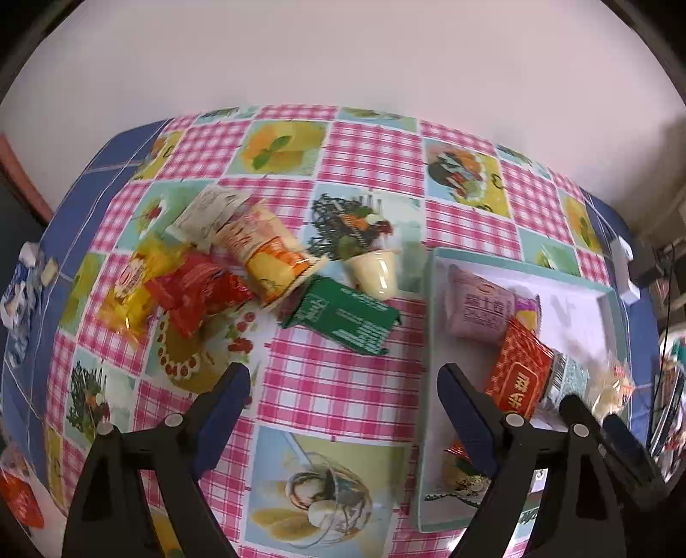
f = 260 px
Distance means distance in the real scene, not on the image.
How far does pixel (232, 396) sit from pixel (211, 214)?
20.2 cm
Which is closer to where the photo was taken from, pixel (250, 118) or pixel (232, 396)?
pixel (232, 396)
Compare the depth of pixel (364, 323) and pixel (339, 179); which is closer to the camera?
pixel (364, 323)
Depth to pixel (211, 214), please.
23.0 cm
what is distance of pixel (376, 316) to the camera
18.9 cm
